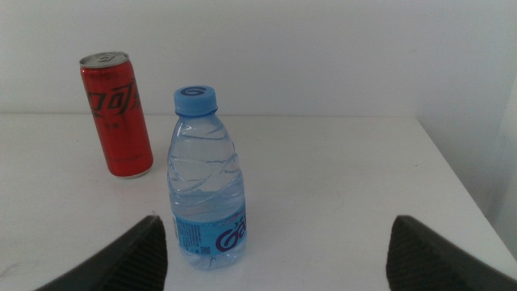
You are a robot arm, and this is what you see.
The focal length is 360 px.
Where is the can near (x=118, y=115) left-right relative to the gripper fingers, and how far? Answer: Left: 17.2 cm
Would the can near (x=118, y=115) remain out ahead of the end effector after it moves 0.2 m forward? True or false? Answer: True
